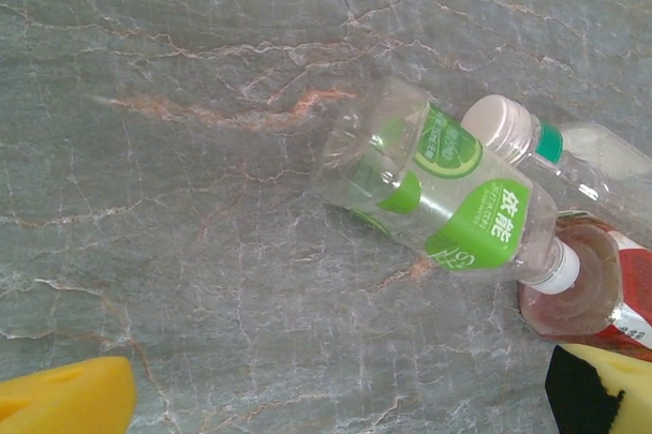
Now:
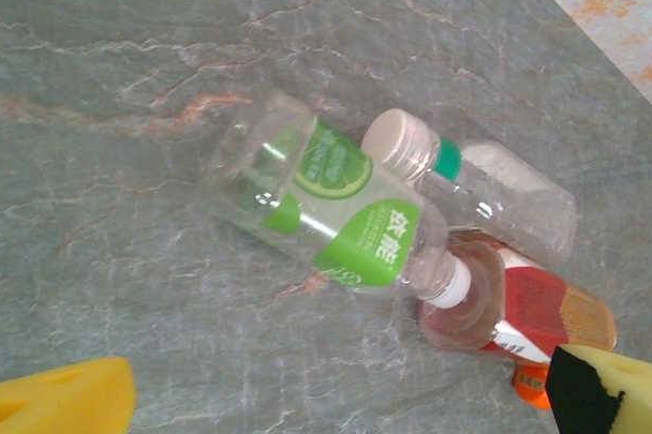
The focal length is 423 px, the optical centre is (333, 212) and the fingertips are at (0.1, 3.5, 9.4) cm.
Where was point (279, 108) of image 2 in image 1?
[394, 93]
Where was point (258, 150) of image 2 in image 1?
[379, 132]
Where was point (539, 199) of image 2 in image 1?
[647, 181]
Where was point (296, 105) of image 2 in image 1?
[409, 90]
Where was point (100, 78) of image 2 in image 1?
[225, 79]
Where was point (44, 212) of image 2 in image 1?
[184, 200]
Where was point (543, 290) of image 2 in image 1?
out of view
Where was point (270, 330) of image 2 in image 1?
[381, 315]
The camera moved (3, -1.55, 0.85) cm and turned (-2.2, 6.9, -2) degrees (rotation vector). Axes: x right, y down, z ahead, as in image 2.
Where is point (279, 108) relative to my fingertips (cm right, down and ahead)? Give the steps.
In image 1: (394, 93)
Lens distortion: small
Corrected for the turn = (394, 93) rotated by (2.2, -6.9, 2) degrees = (347, 78)
Disparity in x = 347 - 279 = 68 px
Pixels from centre = 347 - 333 = 14 px
Depth = (focal length * move right - pixels from centre * move ahead) / disparity = (423 * 3 - 14 * 0.85) / 68 = (1269 - 11.9) / 68 = 1257.1 / 68 = 18.5 cm
Right of the camera = (x - centre x) * depth / focal length = (279 - 333) * 18.5 / 423 = -2.4 cm
Down from the camera = (y - centre y) * depth / focal length = (108 - 212) * 18.5 / 423 = -4.5 cm
From the fingertips = (right, down, depth) - fingertips = (-2.4, -4.5, 18.5) - (0.1, 3.5, 9.4) = (-2.5, -8.0, 9.1) cm
Between the fingers? no
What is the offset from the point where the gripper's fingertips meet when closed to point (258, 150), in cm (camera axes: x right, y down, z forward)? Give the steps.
In image 1: (379, 132)
Lens distortion: small
Corrected for the turn = (379, 132) rotated by (2.2, -6.9, 2) degrees = (331, 116)
Disparity in x = 331 - 258 = 73 px
Pixels from centre = 331 - 333 = -2 px
Depth = (focal length * move right - pixels from centre * move ahead) / disparity = (423 * 3 - (-2) * 0.85) / 73 = (1269 - (-1.7)) / 73 = 1270.7 / 73 = 17.4 cm
Right of the camera = (x - centre x) * depth / focal length = (258 - 333) * 17.4 / 423 = -3.1 cm
Down from the camera = (y - centre y) * depth / focal length = (150 - 212) * 17.4 / 423 = -2.6 cm
From the fingertips = (right, down, depth) - fingertips = (-3.1, -2.6, 17.4) - (0.1, 3.5, 9.4) = (-3.2, -6.1, 8.0) cm
Between the fingers? no
